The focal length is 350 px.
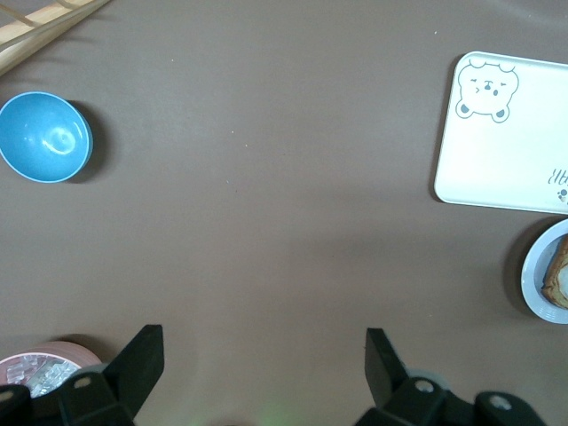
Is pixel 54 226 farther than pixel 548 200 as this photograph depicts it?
No

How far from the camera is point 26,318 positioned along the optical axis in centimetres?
61.7

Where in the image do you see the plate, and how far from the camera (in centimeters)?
(537,271), 67.1 centimeters

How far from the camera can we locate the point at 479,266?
68.0cm

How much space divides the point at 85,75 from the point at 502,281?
85.6 centimetres

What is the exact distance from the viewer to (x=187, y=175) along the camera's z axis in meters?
0.60

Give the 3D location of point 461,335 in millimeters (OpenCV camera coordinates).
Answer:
(362, 246, 706)

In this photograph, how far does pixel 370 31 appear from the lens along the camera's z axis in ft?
1.90

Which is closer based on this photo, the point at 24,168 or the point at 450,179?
the point at 24,168

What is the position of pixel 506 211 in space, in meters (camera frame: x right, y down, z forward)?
(0.427, -0.010, 0.663)

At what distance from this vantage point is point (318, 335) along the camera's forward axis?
675 mm

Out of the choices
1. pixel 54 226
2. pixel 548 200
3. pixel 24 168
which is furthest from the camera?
pixel 548 200

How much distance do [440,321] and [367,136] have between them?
1.322 ft

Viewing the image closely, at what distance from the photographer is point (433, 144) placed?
0.62 m

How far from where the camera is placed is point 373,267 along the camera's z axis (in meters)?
0.66

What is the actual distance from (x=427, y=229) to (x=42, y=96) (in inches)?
26.77

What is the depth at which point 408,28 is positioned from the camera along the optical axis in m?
0.58

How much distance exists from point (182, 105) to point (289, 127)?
18.4cm
